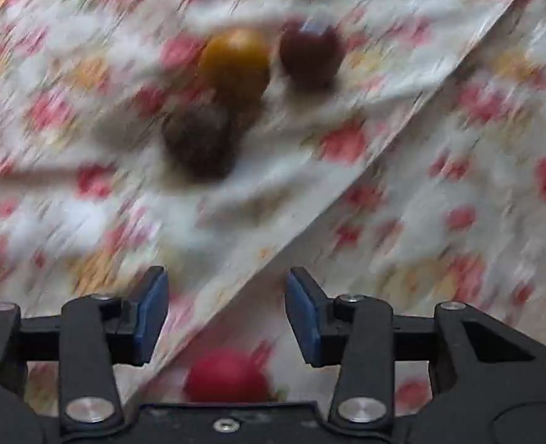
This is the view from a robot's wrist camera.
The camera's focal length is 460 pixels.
**Question:** Tell me the distance between the camera and point (255, 356). Use inches.
**Answer:** 7.7

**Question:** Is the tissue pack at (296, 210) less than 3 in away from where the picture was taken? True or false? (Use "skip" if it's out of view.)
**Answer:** skip

**Question:** Can you tell how far point (482, 292) is from the camera? Use inches.
**Answer:** 7.3

**Question:** At which pixel can you see a red fruit, and how far away, in inches? (Use "skip" if it's out of view.)
**Answer:** (225, 374), 6.8 in

